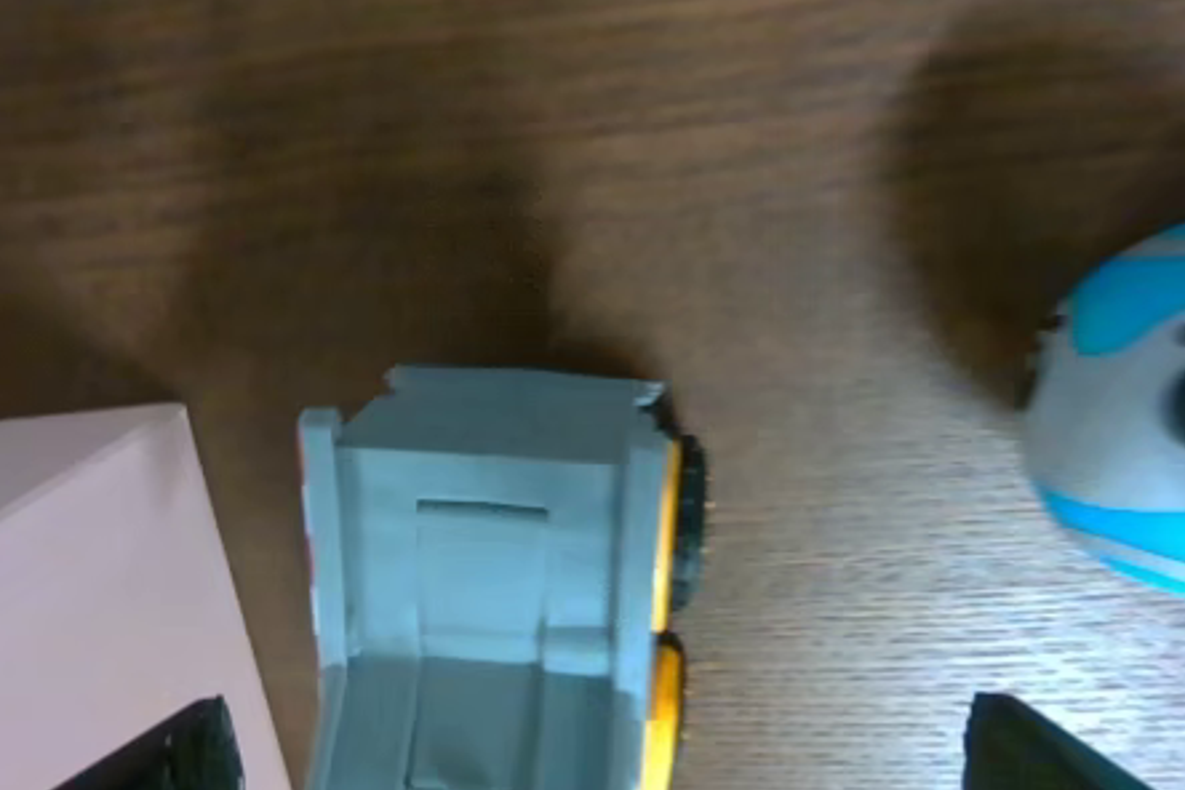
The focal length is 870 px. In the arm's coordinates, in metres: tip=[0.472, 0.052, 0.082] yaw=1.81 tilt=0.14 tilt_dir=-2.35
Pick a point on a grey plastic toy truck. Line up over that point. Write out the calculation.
Grey plastic toy truck: at (508, 487)
Going straight down, the gripper lands at: (592, 633)
Offset right in the image ≈ -0.011 m
Offset up in the image ≈ 0.020 m
Image right, in the arm's axes = (cos(yaw), sin(yaw)) = (cos(1.81), sin(1.81)) = (-0.237, 0.972)
Image up, in the arm's axes = (-sin(yaw), cos(yaw)) = (-0.972, -0.237)
Move = offset right × image right + offset up × image up = -0.011 × (-0.237, 0.972) + 0.020 × (-0.972, -0.237) = (-0.017, -0.015) m
Target = tip + move = (0.472, 0.052) + (-0.017, -0.015) = (0.455, 0.037) m
Length of the move = √((-0.017)² + (-0.015)²) = 0.023 m
Already lined up (within 0.02 m)? 0.023 ≥ 0.02, so no
